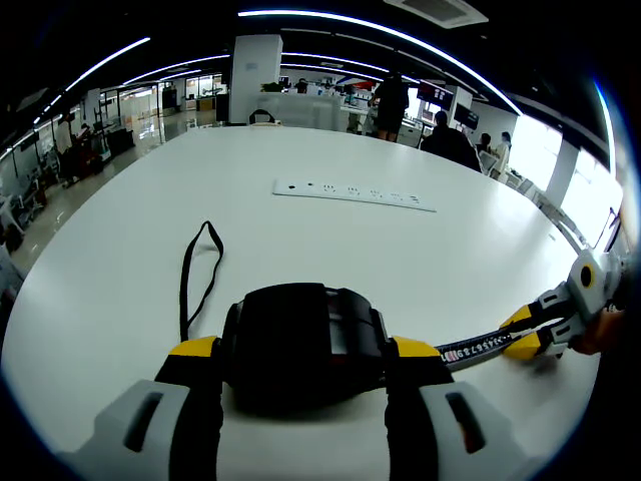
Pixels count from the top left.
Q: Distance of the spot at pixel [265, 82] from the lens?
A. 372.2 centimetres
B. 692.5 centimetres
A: A. 372.2 centimetres
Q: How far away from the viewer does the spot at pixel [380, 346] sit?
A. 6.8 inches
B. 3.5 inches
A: B. 3.5 inches
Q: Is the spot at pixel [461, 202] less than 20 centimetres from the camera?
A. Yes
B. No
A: B. No
